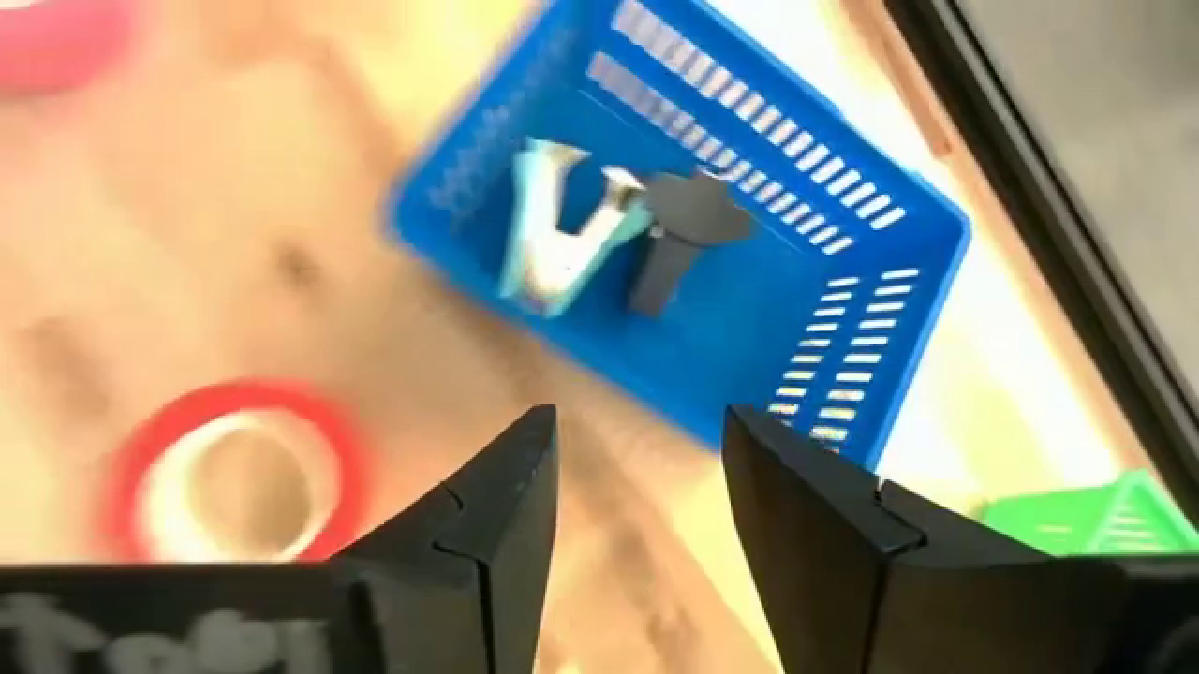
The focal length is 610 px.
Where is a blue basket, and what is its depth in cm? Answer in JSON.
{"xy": [793, 326], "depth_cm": 23.7}
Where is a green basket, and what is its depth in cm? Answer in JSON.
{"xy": [1117, 517], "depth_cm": 22.0}
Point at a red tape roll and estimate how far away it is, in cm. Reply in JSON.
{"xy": [227, 399], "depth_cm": 15.9}
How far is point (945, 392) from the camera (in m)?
0.26
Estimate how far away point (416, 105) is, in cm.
20.9
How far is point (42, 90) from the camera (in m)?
0.18
